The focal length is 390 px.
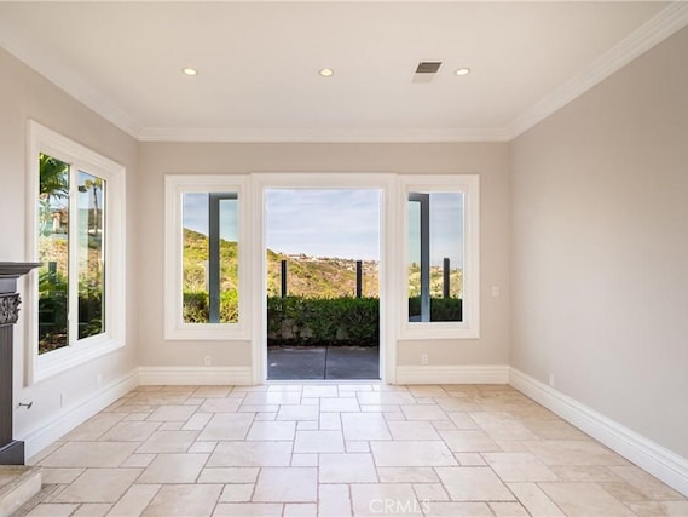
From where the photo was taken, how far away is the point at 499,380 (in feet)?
15.0

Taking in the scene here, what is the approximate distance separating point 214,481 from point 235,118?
327 cm

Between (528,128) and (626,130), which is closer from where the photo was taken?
(626,130)

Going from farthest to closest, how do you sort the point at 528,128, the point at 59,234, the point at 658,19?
the point at 528,128, the point at 59,234, the point at 658,19

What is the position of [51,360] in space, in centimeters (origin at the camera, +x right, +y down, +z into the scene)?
(-234, 81, 305)

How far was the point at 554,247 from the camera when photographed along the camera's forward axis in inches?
147

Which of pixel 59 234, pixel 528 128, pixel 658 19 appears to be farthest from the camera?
pixel 528 128

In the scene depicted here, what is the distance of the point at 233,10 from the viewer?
2.32m

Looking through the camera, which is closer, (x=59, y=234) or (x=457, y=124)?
(x=59, y=234)

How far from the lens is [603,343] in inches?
122

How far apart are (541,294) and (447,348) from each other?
1.19 metres

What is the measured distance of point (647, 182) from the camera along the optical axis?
269cm

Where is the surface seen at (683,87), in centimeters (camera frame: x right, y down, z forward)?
(204, -103, 243)

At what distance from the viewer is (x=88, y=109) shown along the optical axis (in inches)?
136

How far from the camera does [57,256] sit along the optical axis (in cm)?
323

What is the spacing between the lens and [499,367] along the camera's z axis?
4582 mm

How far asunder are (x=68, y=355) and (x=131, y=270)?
120cm

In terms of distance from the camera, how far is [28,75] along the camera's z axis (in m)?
2.76

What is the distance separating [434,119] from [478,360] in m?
2.74

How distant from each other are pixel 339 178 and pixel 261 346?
2126 millimetres

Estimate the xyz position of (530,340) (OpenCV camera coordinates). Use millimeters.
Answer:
(1942, 859, 4161)

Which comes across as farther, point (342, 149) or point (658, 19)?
point (342, 149)

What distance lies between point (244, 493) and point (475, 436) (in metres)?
1.86
